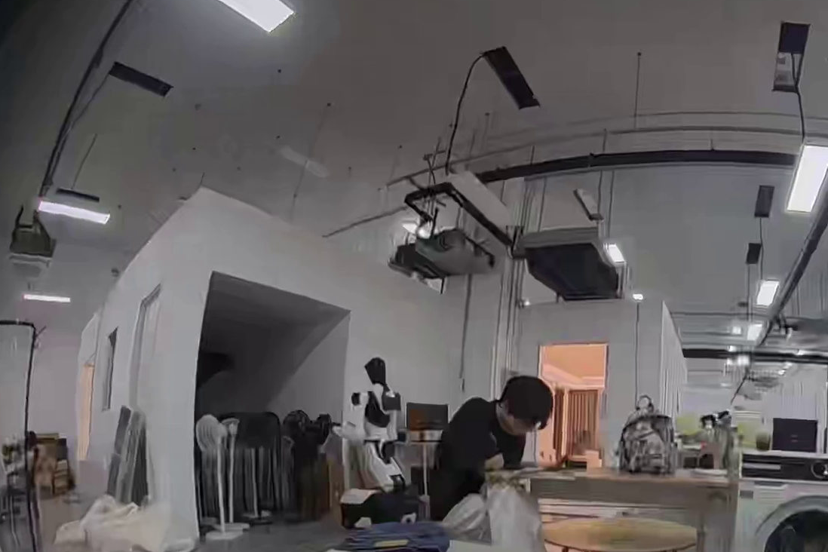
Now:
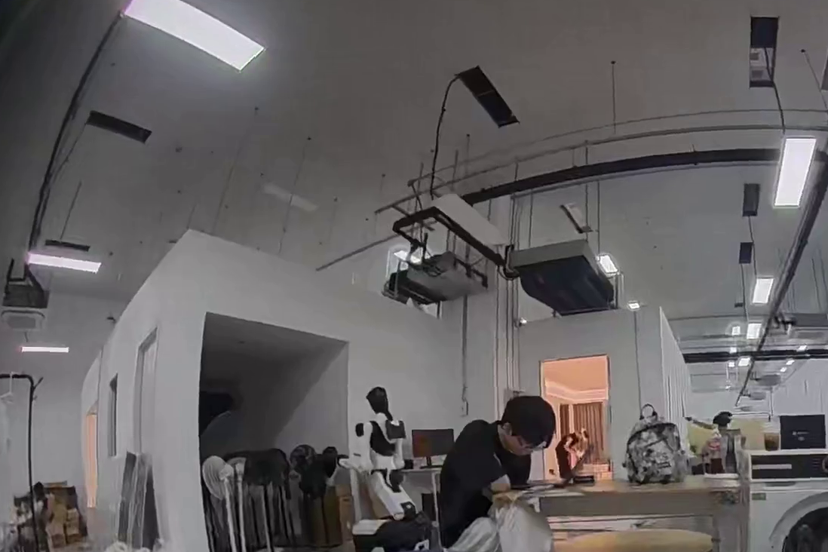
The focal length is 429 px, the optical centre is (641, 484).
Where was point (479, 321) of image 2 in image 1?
[483, 300]
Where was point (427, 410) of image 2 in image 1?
[423, 384]
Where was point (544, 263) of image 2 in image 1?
[552, 247]
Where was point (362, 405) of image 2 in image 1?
[359, 374]
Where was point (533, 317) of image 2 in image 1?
[537, 300]
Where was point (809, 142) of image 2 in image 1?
[827, 151]
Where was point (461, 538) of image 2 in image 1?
[450, 513]
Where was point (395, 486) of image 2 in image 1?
[386, 458]
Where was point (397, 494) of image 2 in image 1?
[388, 466]
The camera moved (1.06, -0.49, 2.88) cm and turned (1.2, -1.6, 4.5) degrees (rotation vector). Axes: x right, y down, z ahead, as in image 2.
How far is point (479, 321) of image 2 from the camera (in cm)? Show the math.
In image 1: (483, 300)
Lens distortion: too large to triangulate
Depth by eye: about 610.8 cm
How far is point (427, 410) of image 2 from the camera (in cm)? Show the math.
In image 1: (423, 384)
Lens distortion: too large to triangulate
Depth by eye: about 563.5 cm
